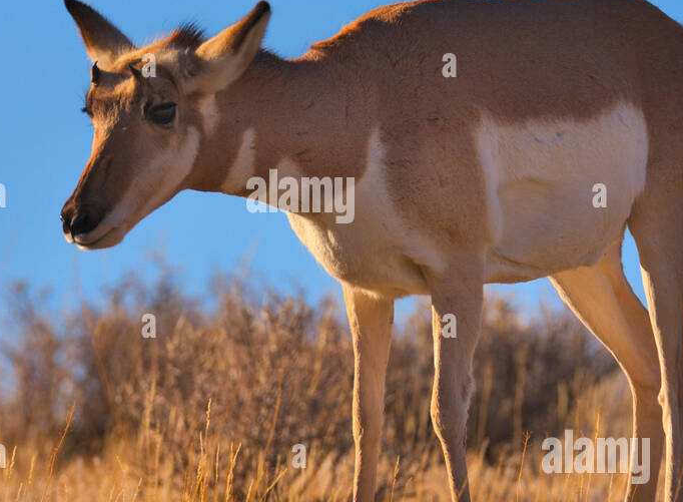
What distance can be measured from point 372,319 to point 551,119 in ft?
5.45

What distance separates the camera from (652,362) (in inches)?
326

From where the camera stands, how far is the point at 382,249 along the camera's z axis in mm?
6591

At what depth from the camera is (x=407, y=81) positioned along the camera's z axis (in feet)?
22.2

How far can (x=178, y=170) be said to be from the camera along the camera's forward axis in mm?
6216

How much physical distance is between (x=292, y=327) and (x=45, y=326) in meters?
5.65

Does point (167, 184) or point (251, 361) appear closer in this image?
point (167, 184)

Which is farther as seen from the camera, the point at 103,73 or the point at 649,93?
the point at 649,93

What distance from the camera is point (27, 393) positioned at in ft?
50.8

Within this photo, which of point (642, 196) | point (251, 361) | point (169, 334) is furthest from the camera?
point (169, 334)

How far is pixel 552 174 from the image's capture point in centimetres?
707

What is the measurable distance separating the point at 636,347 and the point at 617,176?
149 centimetres

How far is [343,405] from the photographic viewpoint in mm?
11972

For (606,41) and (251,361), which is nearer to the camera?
(606,41)

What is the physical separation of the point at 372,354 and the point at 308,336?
17.9 ft

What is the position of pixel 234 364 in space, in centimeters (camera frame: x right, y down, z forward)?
(-105, 112, 1141)

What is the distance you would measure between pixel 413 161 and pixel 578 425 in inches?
328

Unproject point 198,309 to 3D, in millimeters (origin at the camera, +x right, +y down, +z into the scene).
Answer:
(-1959, 797, 15829)

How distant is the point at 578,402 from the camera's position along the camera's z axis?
1311 cm

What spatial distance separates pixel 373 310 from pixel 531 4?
222 cm

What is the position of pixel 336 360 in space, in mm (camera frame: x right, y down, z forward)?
(-48, 1139, 12092)

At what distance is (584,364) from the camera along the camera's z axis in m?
16.0

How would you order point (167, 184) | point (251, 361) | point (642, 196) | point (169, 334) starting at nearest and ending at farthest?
1. point (167, 184)
2. point (642, 196)
3. point (251, 361)
4. point (169, 334)
